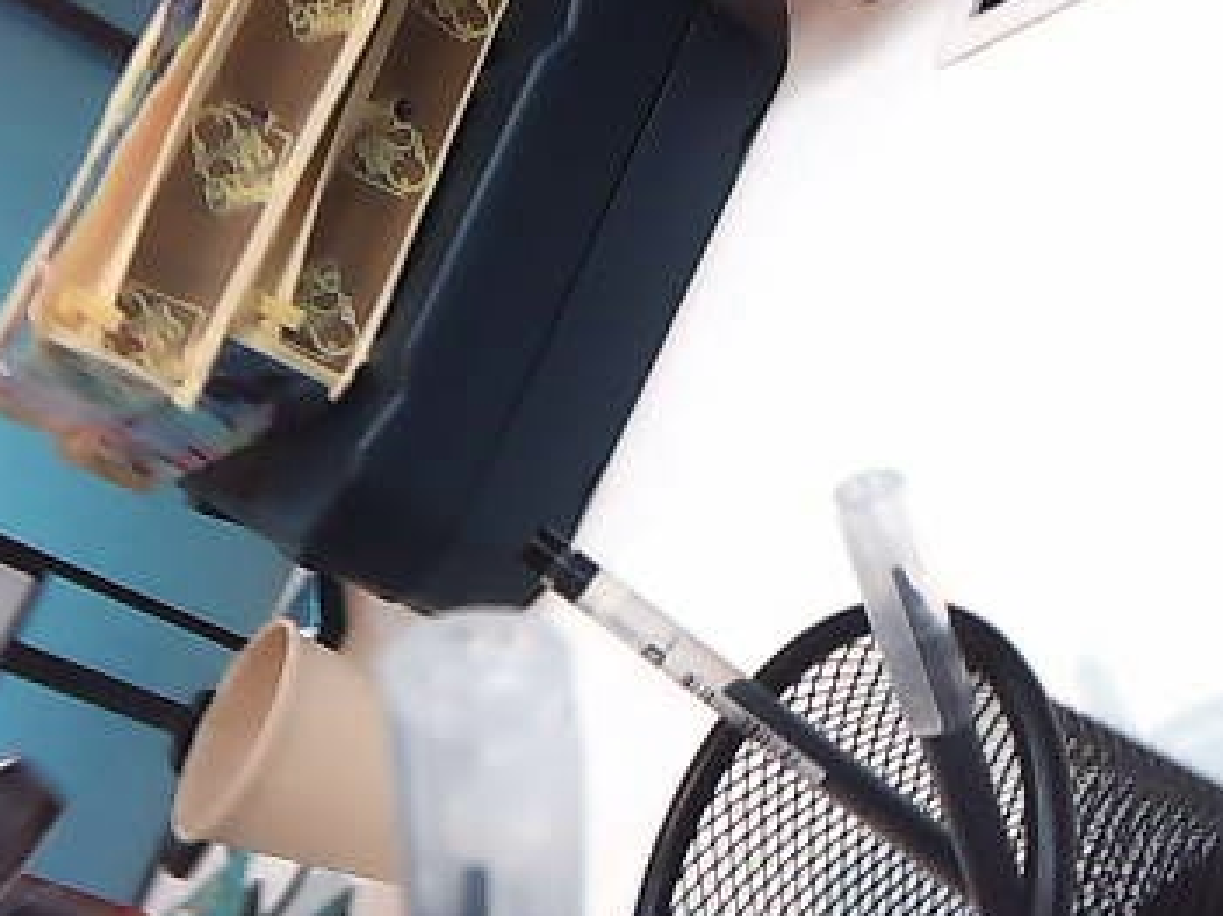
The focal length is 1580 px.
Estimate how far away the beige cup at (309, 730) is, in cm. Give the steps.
Physical size ≈ 6.5 cm
Opposite edges: (282, 855), (327, 650)
Size in pixels = √((327 - 282)² + (855 - 650)²) = 210 px
Distance from the camera = focal length × physical size / size in pixels = 1580 × 6.5 / 210 = 48.9 cm
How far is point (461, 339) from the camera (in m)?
0.564
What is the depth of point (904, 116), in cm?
51.7
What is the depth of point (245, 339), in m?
0.579
